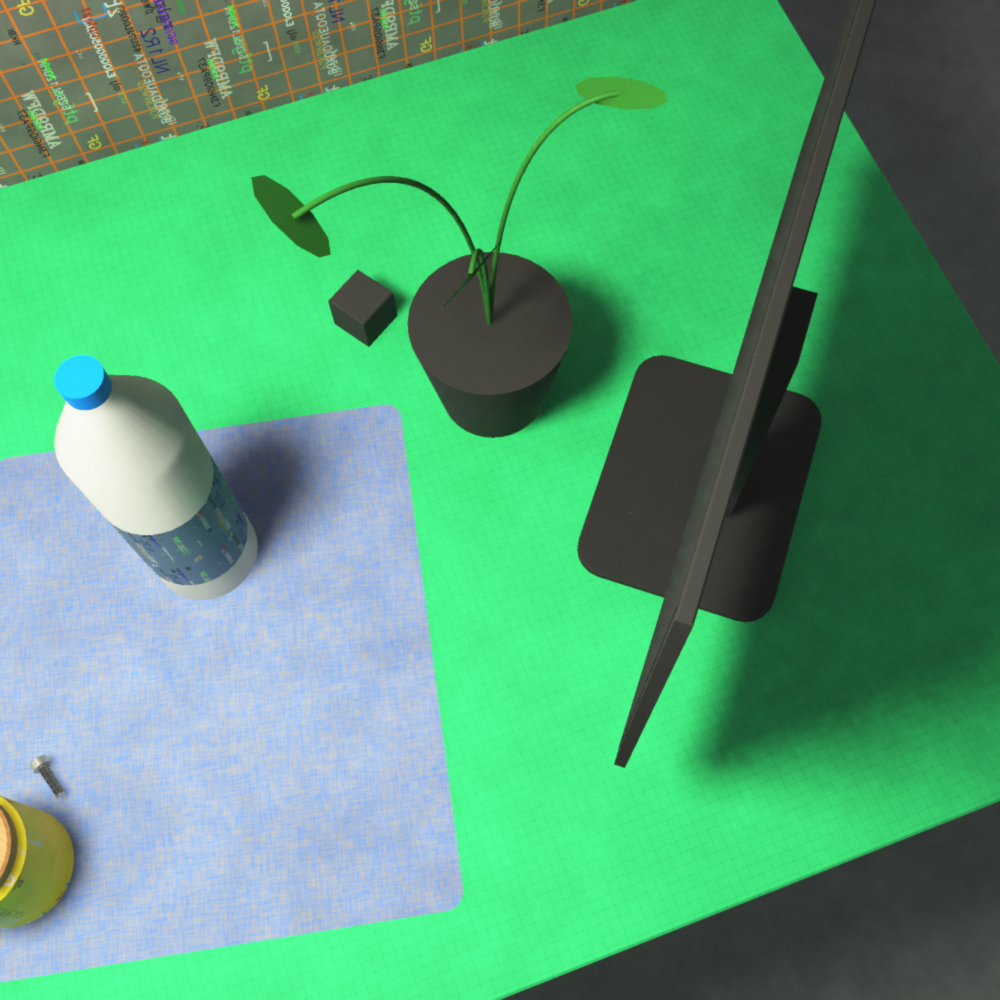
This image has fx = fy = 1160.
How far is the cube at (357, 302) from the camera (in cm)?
104.4
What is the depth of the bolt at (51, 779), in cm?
90.8
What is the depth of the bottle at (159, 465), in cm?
80.5
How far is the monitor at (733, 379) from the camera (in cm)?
102.1
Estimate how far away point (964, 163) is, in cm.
228.1
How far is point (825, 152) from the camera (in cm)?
56.8
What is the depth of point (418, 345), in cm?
93.5
